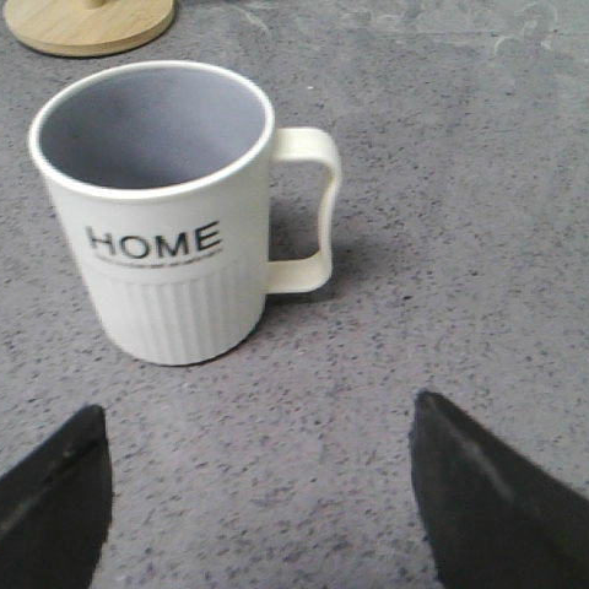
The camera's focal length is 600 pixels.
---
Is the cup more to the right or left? left
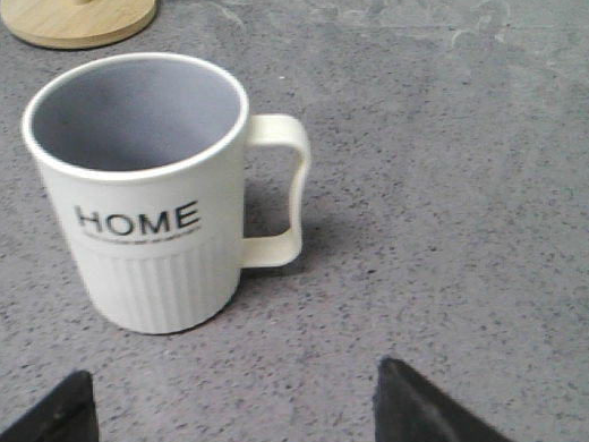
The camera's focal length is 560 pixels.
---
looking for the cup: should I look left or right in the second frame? left
